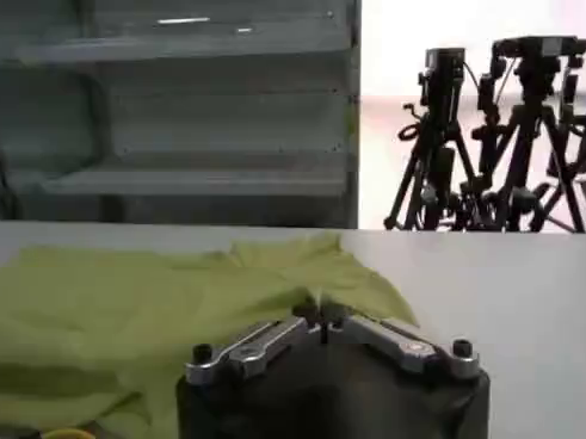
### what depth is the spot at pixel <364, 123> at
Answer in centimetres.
138.7

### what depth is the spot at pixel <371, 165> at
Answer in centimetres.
144.7

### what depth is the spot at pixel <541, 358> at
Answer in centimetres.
31.1

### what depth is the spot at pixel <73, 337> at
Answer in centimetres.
36.1

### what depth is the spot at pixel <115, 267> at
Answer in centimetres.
50.5

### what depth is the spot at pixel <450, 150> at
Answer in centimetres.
100.7

